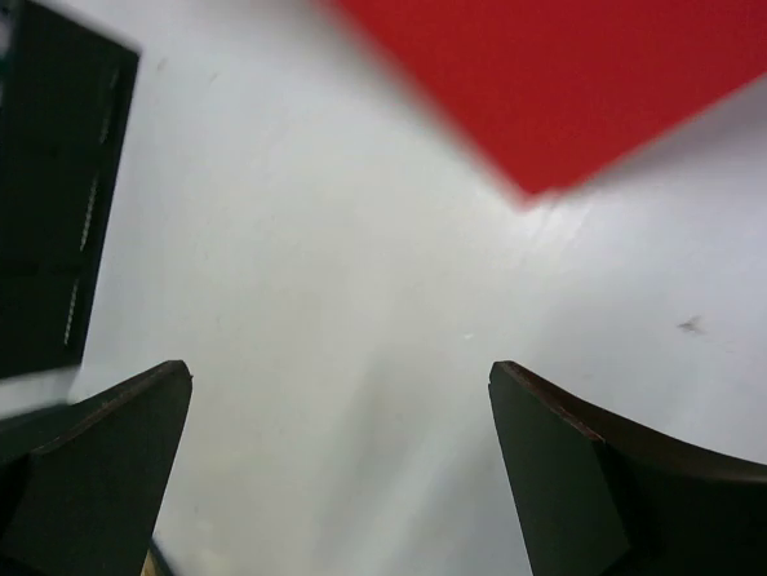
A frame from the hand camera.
<question>Relative to the gripper, how far over to the left or right is the red folder? Tell me briefly.</question>
<answer>11.0 cm to the right, more or less.</answer>
<question>How far should I advance the hand so its fingertips are level with the red folder? Tell me briefly.</question>
<answer>That'd be 17.2 cm.</answer>
